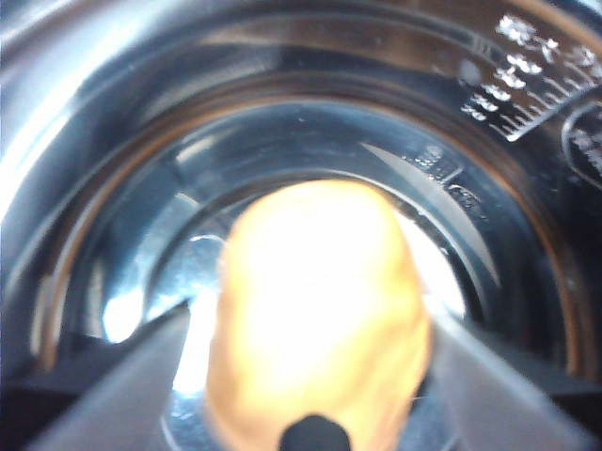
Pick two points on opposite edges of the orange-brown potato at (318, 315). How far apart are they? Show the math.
True size ≈ 5.6 cm
Edge pixels: (216, 315), (428, 315)
Size in pixels = 428 - 216 = 212 px
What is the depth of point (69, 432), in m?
0.073
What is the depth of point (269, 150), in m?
0.157
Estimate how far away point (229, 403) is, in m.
0.097
